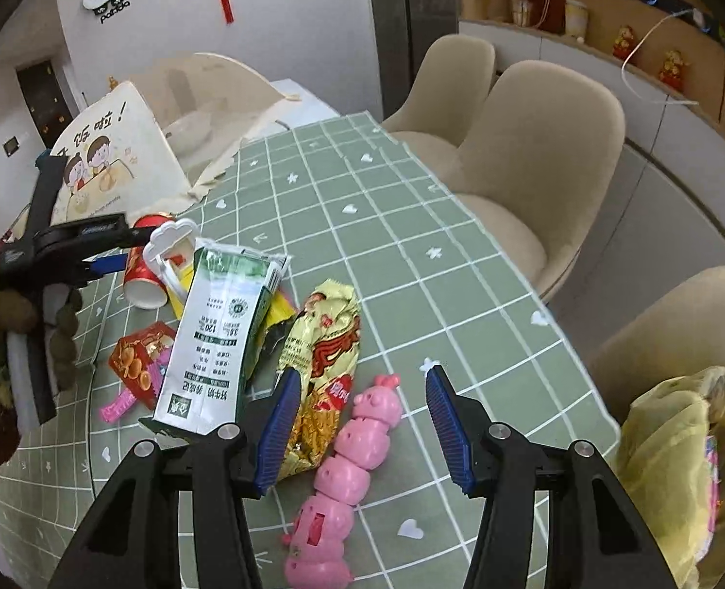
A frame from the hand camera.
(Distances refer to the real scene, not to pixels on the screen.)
[request] How far are the spot at pixel x=213, y=413 and the spot at pixel x=158, y=110 from each other?
[reply] 729 millimeters.
[request] Depth reading at the green checked tablecloth near x=459, y=312?
[reply] 221 millimeters.
[request] how far apart the pink toy caterpillar near x=353, y=463 and the small red box near x=141, y=356
[reply] 189 millimeters.
